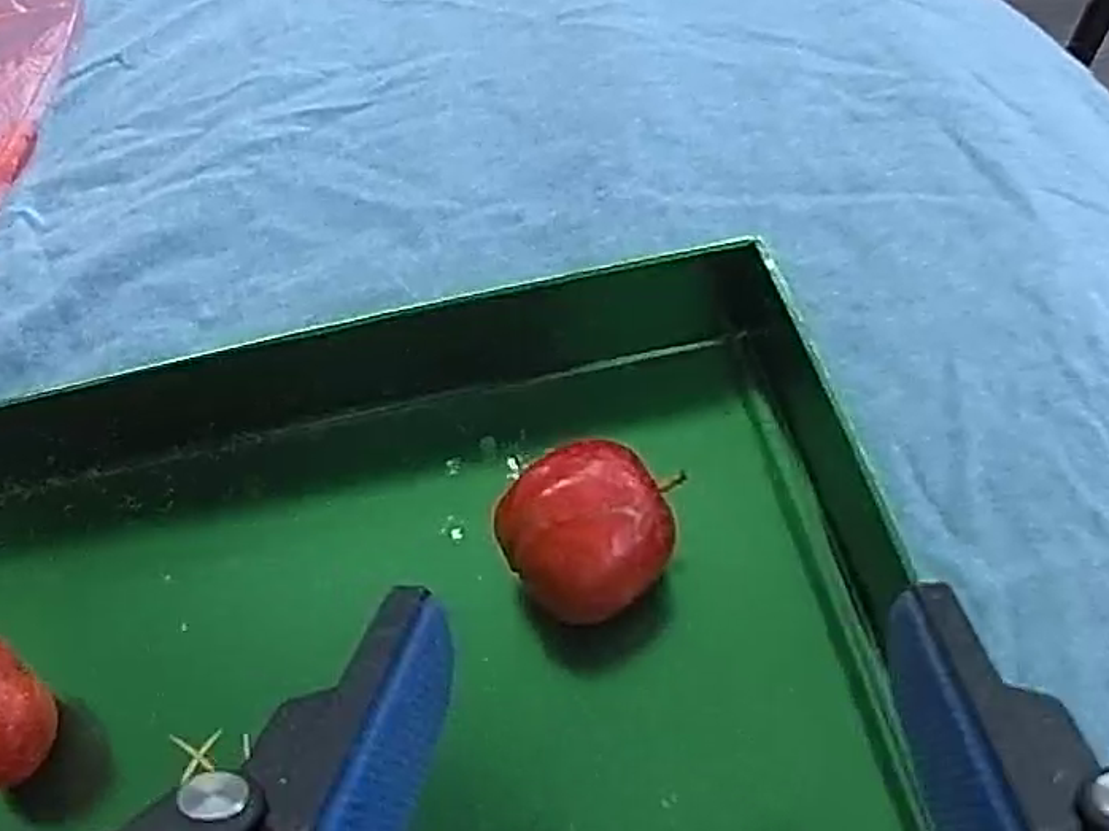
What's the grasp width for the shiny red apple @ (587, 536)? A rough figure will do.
0.03 meters
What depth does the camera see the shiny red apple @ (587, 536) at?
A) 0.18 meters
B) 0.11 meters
A)
